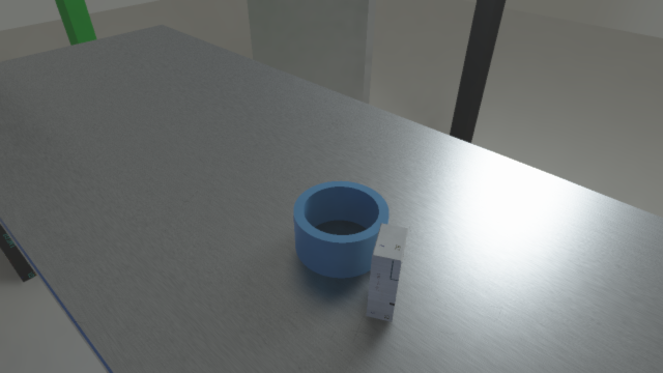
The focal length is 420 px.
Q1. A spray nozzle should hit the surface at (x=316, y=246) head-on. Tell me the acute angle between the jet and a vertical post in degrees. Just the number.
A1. 90

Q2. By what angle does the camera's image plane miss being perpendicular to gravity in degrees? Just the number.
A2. 53

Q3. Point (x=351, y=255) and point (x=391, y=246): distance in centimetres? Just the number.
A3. 6.5

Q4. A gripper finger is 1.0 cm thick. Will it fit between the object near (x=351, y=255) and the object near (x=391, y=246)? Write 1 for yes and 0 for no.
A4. 1

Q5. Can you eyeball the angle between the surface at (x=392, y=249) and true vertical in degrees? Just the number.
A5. 90

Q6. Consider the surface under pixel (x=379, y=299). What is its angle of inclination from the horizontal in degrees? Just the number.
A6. 90

